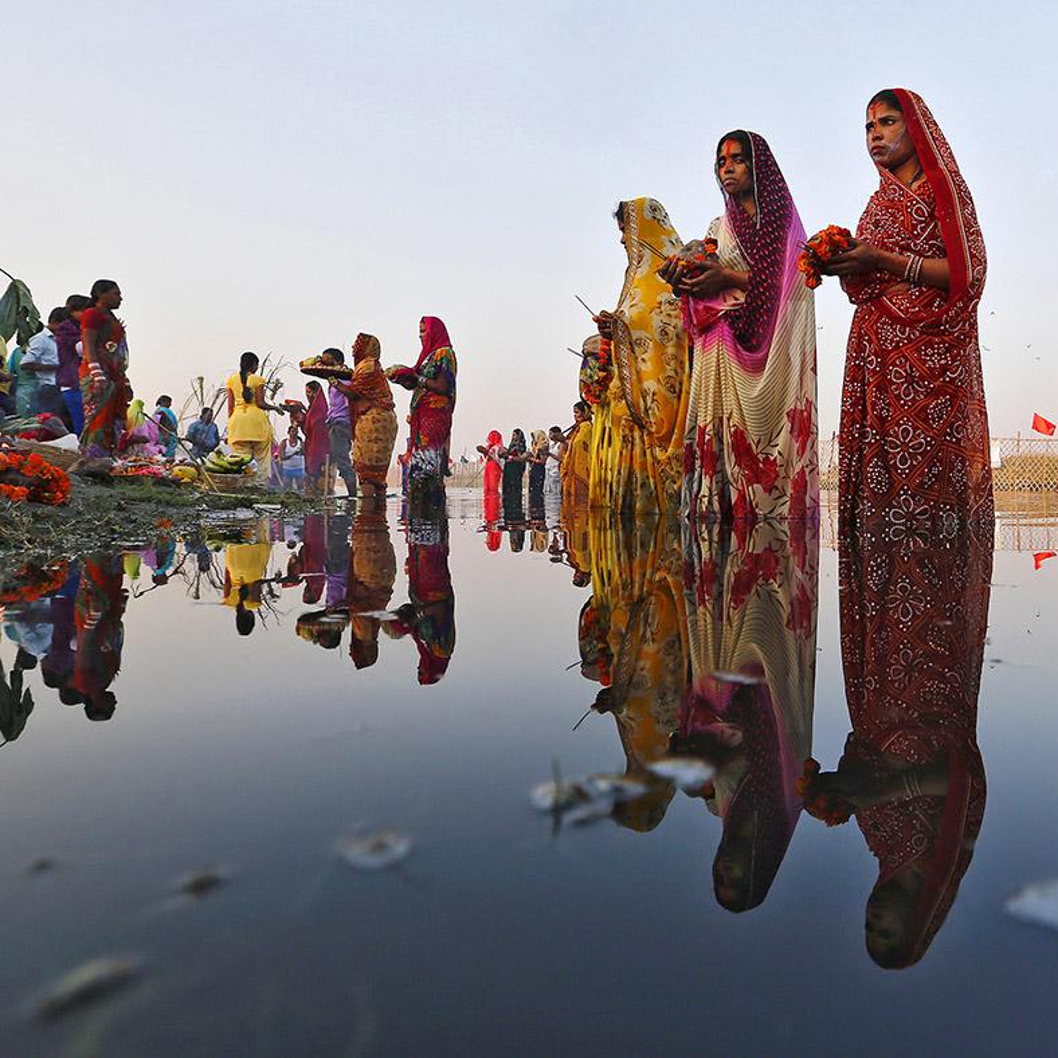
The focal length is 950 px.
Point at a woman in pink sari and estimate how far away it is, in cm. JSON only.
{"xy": [913, 336], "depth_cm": 307.5}
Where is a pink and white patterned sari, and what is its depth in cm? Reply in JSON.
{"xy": [755, 367], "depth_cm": 379.1}
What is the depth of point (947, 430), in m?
3.085
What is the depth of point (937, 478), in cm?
310.0
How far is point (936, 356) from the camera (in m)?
3.062
